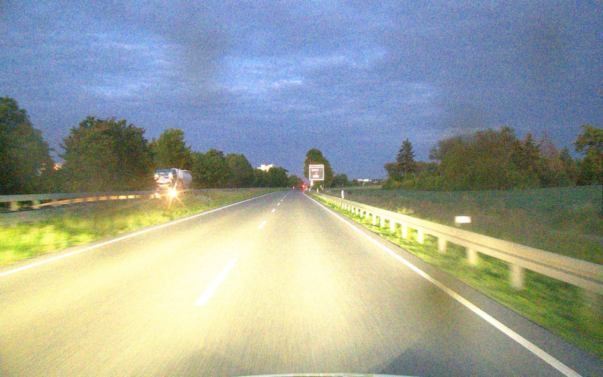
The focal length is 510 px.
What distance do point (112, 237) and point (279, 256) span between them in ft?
19.6

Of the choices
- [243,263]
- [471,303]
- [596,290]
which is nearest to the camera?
[596,290]

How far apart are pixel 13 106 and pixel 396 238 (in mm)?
45491

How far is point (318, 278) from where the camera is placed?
8602mm

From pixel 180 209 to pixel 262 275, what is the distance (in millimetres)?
19640

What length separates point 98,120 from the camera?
2246 inches

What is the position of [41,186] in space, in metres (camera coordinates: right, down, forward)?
(-25.89, 0.06, 49.64)

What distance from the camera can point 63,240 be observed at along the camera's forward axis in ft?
40.7

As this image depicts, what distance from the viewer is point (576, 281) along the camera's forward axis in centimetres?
607

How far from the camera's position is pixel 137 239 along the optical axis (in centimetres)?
1425

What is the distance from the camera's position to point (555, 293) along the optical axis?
7.55 meters

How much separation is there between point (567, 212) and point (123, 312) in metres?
20.0

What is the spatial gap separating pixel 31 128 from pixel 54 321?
5270cm

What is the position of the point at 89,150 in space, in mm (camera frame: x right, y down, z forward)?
(-21882, -3366, 51203)

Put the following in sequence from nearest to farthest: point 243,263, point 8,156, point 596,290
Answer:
point 596,290 → point 243,263 → point 8,156

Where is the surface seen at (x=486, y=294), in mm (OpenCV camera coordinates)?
(2593, 1502, 7309)

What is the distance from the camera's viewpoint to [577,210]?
20256mm

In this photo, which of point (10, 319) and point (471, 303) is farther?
point (471, 303)

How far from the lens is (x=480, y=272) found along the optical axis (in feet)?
30.7

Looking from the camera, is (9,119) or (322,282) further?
(9,119)

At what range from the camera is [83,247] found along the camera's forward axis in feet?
40.4

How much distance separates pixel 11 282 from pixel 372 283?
565 centimetres

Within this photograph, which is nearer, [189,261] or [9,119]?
[189,261]
